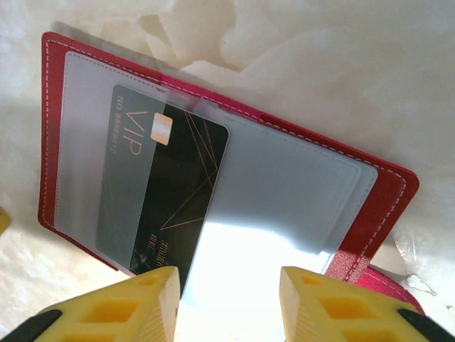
1. Suppose the black card near column 178, row 192 is moved to where the red wallet near column 370, row 214 now sits. Which way does it go in the image, right or left?
right
2. If the red wallet near column 370, row 214 drifted to the right in the image, would it gain clearance from the black card near column 178, row 192?
yes
